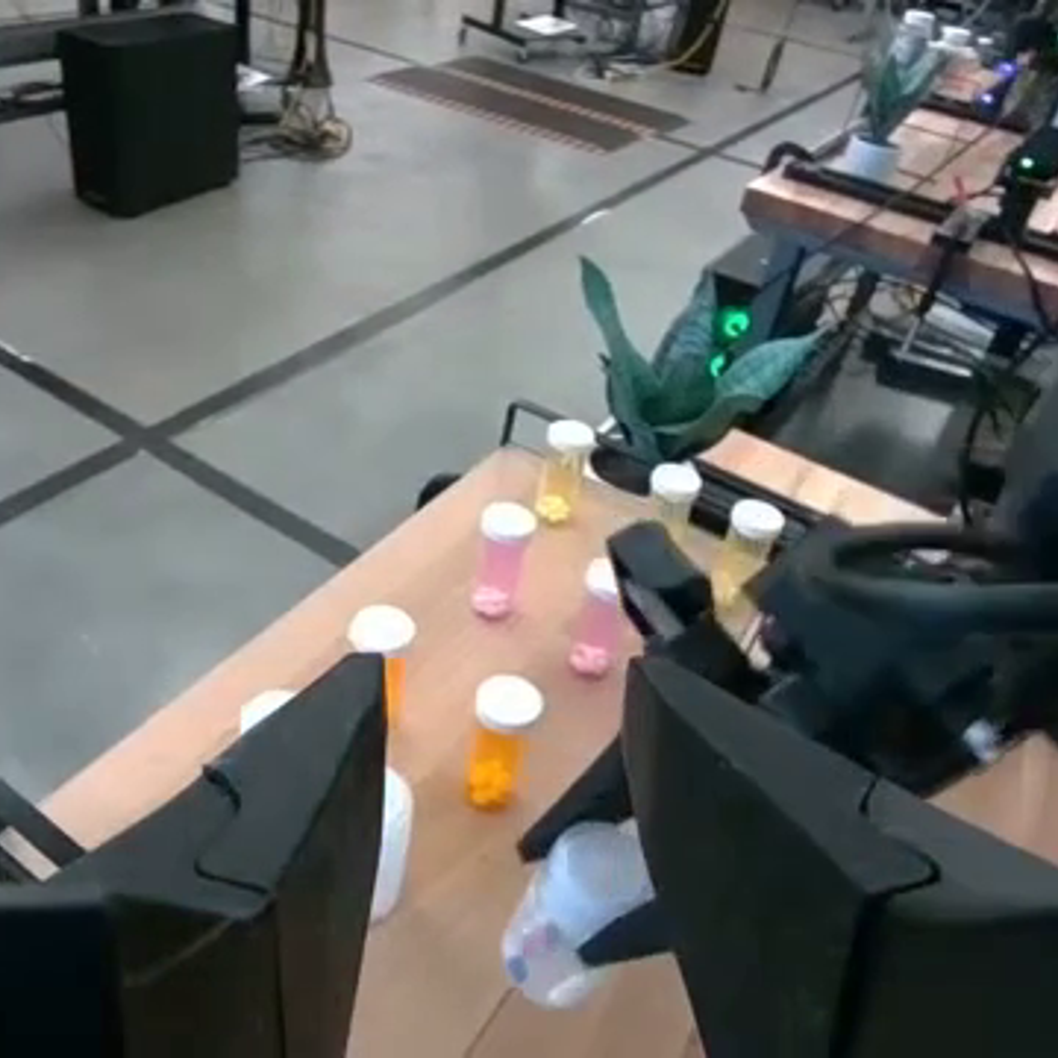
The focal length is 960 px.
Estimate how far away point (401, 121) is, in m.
4.471
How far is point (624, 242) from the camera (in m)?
3.667
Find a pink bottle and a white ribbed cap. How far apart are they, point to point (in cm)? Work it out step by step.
Pink bottle: pixel (504, 518), depth: about 48.8 cm
White ribbed cap: pixel (759, 518), depth: about 51.8 cm
Offset in the image plane: about 14.2 cm
Depth offset = 51.8 - 48.8 = 3.0 cm
Total distance = sqrt(offset in the image plane^2 + depth offset^2) = sqrt(14.2^2 + 3.0^2) = 14.5 cm
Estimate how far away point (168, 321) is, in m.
2.791
